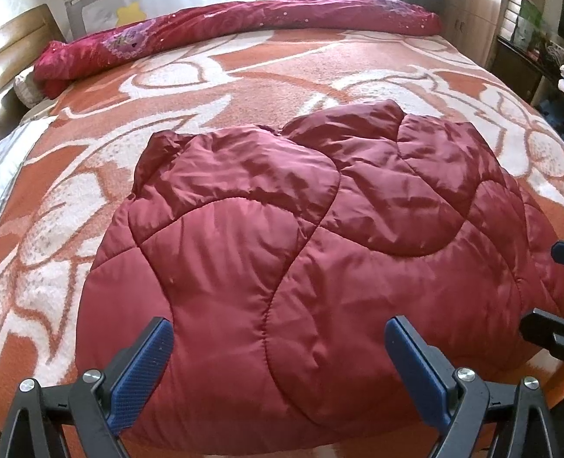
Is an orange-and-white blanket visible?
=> yes
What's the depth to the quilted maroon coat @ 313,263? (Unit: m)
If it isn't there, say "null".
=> 0.163 metres
